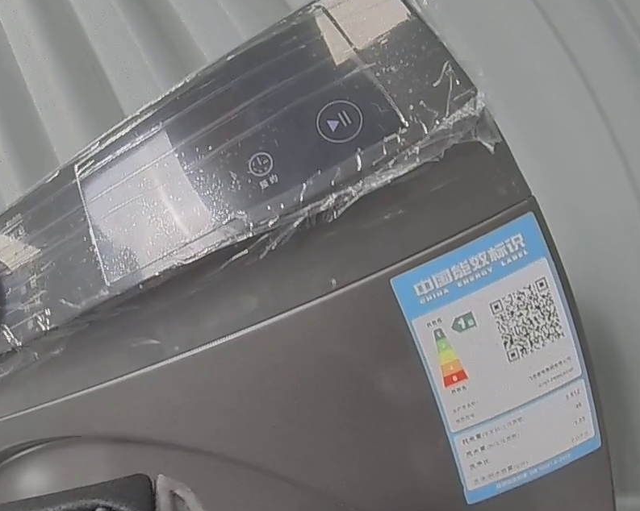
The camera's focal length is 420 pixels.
What's the depth to pixel (201, 226)? Give it in centimetres.
18.0 centimeters.
depth from camera for pixel (316, 130)
Give it in centimetres.
17.8 centimeters.
Say the depth of pixel (432, 431). Give it in centimetres.
18.6 centimeters.
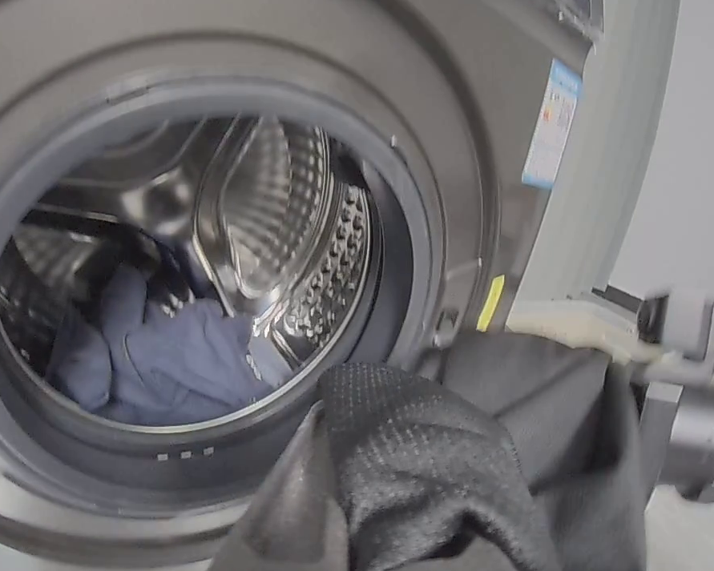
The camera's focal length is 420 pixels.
What's the depth to pixel (691, 349)? Give it in centimetres.
17.1 centimeters.
depth from camera for pixel (159, 487)
Give it in centimetres.
29.7 centimeters.
Say the depth of pixel (678, 148). Give it in centimetres.
188.5 centimeters.
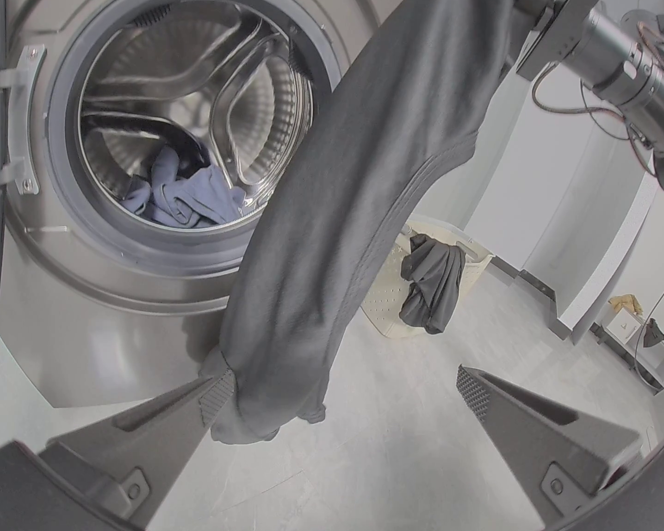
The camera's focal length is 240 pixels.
What's the depth to the drum at pixel (257, 101)? Give it in centimetres.
43.7 centimeters.
depth from camera for pixel (545, 115)
Give it in centimetres.
148.3 centimeters.
Say the depth of pixel (155, 206). Give it in centimetres.
33.1 centimeters.
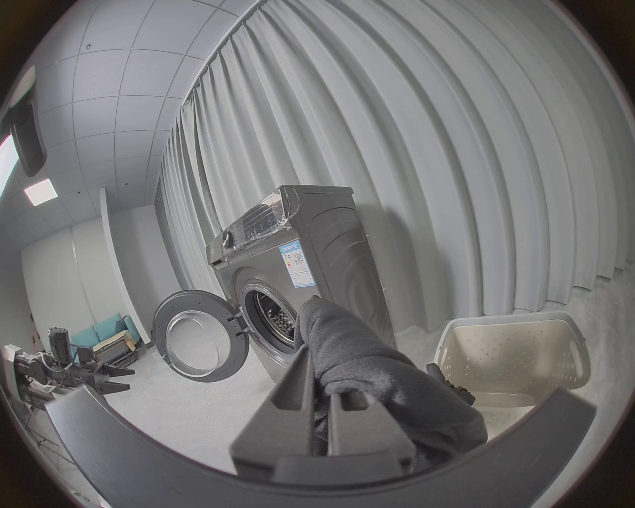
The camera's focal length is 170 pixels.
What's the depth to pixel (376, 115)? Give it in centimetres.
63.9 centimeters.
depth from camera for pixel (354, 144)
Give it in centimetres.
77.9 centimeters.
Say the depth of pixel (371, 202). Give it in centimetres.
81.3 centimeters.
